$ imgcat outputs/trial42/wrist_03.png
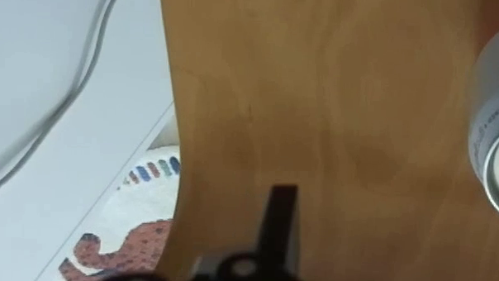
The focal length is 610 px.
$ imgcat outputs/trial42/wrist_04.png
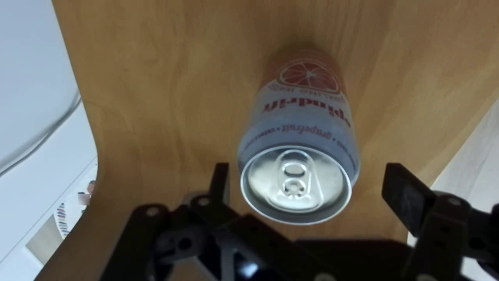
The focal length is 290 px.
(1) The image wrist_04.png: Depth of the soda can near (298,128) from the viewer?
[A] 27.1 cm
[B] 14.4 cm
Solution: [B] 14.4 cm
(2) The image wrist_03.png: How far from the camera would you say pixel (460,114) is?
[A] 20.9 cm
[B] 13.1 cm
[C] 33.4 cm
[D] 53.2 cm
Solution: [C] 33.4 cm
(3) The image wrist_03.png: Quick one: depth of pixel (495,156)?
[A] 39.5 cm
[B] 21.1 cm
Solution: [B] 21.1 cm
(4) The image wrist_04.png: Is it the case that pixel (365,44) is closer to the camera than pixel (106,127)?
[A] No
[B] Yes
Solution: [B] Yes
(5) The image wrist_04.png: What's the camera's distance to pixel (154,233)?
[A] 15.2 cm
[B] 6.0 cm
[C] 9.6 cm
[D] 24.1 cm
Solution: [C] 9.6 cm
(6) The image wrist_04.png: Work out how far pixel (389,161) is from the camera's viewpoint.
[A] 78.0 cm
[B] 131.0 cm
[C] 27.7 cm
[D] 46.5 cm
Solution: [C] 27.7 cm
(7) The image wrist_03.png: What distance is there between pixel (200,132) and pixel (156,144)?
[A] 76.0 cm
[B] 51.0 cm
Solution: [A] 76.0 cm
